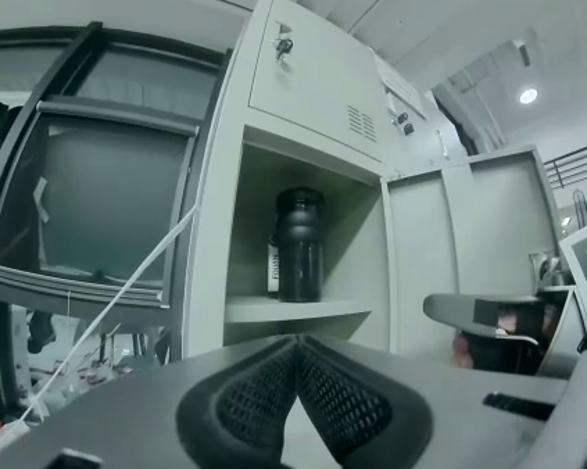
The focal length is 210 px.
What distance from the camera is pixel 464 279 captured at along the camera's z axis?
9.71 inches

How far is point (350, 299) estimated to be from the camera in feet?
1.335

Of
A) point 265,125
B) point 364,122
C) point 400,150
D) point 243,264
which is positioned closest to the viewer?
point 265,125

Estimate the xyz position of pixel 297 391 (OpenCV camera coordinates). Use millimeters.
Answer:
(2, 88, 101)

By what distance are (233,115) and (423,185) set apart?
0.311 m

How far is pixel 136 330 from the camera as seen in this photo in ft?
2.344

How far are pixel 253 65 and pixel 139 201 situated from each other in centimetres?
85.0

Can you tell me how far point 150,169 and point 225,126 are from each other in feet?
2.917

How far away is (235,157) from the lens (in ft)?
0.731

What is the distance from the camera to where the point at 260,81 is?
0.265m

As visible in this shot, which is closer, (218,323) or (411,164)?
(218,323)

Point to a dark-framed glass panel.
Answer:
[111, 206]

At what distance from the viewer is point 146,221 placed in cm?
82.5

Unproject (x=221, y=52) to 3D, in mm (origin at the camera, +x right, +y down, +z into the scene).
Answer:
(-503, -1264, 1140)

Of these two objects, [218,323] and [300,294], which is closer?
[218,323]

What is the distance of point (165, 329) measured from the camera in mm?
761

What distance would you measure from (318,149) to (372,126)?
0.582 feet

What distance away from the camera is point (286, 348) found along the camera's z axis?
0.317 feet
